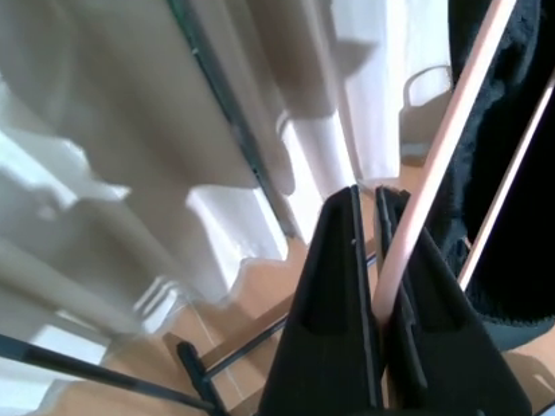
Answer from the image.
Estimate the depth separation of pixel (378, 86) relative to pixel (79, 108).
1. 28.5 centimeters 2. 17.4 centimeters
Answer: 1
How far does pixel (120, 415) lie from the point of view of this shot?
1. 118.0 centimeters 2. 186.7 centimeters
Answer: 1
What's the distance from my viewpoint to pixel (214, 203)?
1. 379.2 centimeters 2. 198.4 centimeters 3. 103.8 centimeters
Answer: 3
